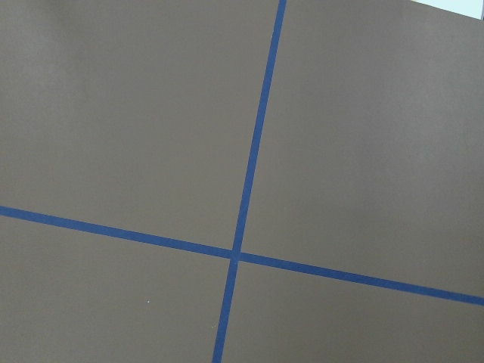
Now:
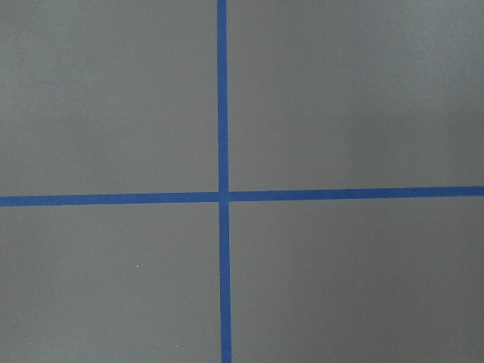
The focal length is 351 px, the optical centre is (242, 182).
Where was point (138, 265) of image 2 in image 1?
[147, 302]
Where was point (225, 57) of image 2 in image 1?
[260, 138]
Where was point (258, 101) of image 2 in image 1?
[279, 181]
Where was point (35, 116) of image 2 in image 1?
[85, 150]
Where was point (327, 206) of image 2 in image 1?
[319, 281]
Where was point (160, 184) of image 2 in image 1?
[183, 233]
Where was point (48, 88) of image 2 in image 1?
[103, 129]
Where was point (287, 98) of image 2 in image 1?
[304, 184]
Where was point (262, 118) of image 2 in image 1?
[280, 195]
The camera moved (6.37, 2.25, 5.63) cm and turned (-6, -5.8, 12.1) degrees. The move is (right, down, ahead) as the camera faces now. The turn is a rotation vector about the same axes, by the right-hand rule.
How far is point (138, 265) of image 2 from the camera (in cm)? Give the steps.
Match in image 1: (147, 302)
Lens distortion: small
With the camera's turn undone = (147, 302) rotated by (6, 5.8, -12.1) degrees = (208, 273)
Parallax in x = 208 - 138 = 70 px
Pixels from centre = 208 - 242 = -34 px
Depth = (focal length * move right - pixels from centre * move ahead) / parallax = (351 * 6.37 - (-34) * 5.63) / 70 = (2235.87 - (-191.42)) / 70 = 2427.29 / 70 = 34.7 cm
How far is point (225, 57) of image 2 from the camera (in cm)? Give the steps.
Match in image 1: (260, 138)
Lens distortion: small
With the camera's turn undone = (260, 138) rotated by (6, 5.8, -12.1) degrees = (282, 93)
Parallax in x = 282 - 225 = 57 px
Pixels from centre = 282 - 242 = 40 px
Depth = (focal length * move right - pixels from centre * move ahead) / parallax = (351 * 6.37 - 40 * 5.63) / 57 = (2235.87 - 225.2) / 57 = 2010.67 / 57 = 35.3 cm
